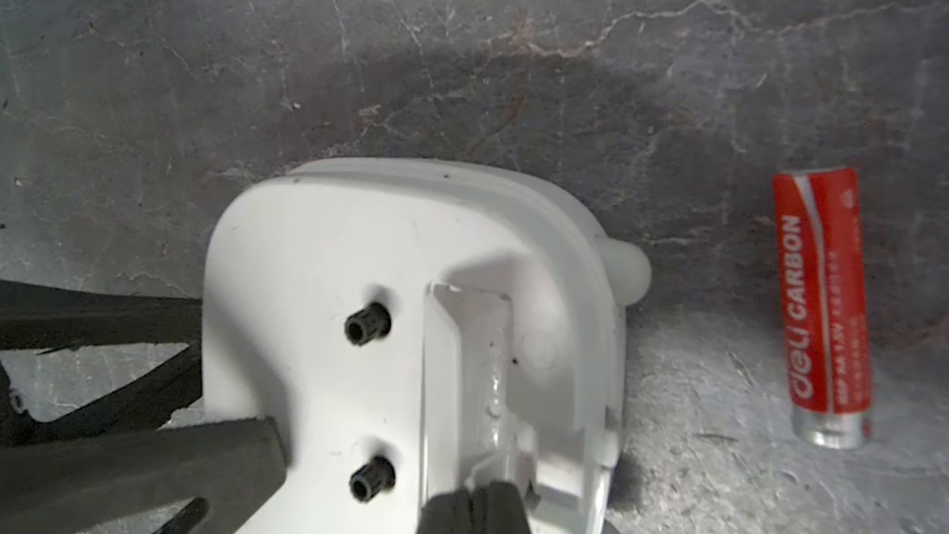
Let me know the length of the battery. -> Roughly 4.8cm
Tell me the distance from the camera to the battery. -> Roughly 10.9cm
